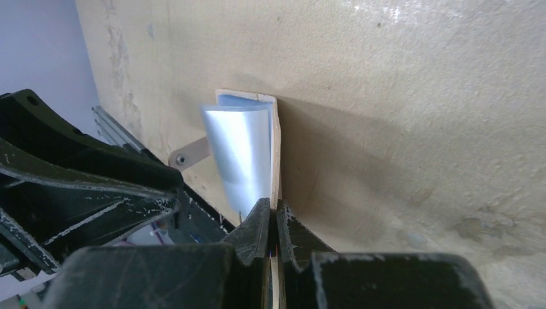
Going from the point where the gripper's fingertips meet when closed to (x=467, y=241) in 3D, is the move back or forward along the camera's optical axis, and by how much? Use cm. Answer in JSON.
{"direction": "back", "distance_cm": 1.9}

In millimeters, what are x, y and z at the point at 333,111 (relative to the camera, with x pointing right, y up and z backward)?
(32, 28, -164)

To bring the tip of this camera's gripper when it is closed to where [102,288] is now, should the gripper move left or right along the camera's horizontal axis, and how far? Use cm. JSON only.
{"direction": "left", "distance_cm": 1.7}

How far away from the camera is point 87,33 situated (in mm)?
515

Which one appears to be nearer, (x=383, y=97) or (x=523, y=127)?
(x=523, y=127)

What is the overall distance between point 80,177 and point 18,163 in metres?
0.029

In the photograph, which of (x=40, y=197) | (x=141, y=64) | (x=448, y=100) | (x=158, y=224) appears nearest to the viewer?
(x=448, y=100)

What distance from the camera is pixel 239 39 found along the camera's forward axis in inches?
8.11

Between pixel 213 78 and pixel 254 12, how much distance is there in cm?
7.7

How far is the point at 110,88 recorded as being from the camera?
19.87 inches

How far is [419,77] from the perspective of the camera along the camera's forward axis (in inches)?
4.90

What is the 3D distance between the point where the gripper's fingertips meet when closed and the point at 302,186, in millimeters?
57

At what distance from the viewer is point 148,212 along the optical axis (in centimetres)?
18.8

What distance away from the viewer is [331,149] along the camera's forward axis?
0.569 ft

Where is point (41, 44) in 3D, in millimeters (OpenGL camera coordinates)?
(-449, 216, -523)

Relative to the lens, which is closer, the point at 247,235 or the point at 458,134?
the point at 247,235

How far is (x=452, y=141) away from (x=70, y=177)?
20.3 centimetres

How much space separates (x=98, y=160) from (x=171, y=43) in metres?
0.149

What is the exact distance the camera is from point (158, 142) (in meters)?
0.403

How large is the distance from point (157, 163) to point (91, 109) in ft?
1.765

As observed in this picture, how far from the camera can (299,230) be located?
9.6cm

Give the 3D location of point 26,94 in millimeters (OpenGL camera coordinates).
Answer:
(-166, 42, -182)

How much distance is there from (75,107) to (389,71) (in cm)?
68.6

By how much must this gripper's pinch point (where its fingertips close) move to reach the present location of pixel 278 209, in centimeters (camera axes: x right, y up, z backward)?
(0.2, 0.4, 2.5)

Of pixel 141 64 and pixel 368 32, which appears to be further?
pixel 141 64

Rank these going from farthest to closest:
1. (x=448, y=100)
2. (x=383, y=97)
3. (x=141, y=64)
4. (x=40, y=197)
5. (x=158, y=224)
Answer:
(x=158, y=224), (x=141, y=64), (x=40, y=197), (x=383, y=97), (x=448, y=100)

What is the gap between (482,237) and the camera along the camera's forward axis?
0.124 m
